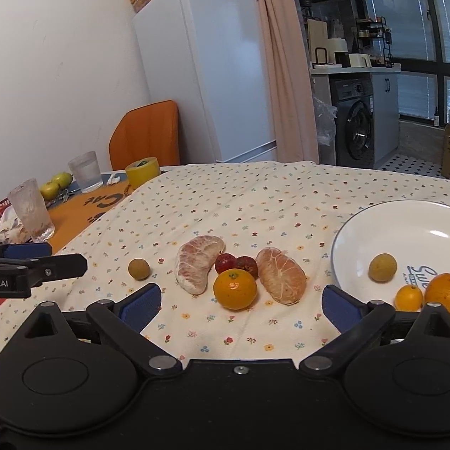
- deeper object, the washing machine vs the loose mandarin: washing machine
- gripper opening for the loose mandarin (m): 0.039
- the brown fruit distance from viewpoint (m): 0.213
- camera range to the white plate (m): 0.236
